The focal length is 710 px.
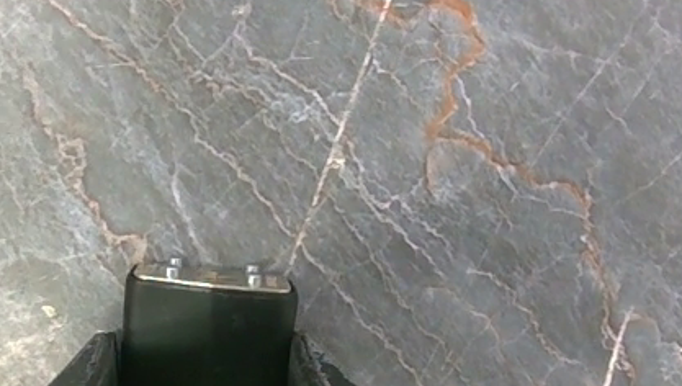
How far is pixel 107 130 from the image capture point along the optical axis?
14.1 cm

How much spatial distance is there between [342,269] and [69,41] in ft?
0.243

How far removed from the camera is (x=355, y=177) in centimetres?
15.4

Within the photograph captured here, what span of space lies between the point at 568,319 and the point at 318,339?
2.24 inches

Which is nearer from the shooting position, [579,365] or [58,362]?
[58,362]

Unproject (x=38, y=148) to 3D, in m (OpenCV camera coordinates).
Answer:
(-0.062, -0.010, 0.138)

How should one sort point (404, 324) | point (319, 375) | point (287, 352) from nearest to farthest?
point (319, 375) → point (287, 352) → point (404, 324)

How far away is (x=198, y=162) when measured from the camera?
146mm

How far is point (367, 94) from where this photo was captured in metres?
0.153

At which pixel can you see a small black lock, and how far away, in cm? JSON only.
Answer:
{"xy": [206, 327], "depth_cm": 12.9}

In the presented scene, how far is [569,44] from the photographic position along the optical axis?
0.162 metres

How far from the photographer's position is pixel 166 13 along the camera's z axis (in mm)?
142

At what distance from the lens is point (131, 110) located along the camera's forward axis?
142 millimetres

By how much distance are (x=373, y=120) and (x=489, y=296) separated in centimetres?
4.7

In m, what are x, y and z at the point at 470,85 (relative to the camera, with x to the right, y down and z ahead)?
(0.026, -0.022, 0.158)

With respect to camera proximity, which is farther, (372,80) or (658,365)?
(658,365)

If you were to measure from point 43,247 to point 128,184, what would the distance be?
0.023 metres

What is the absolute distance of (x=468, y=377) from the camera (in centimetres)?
16.4
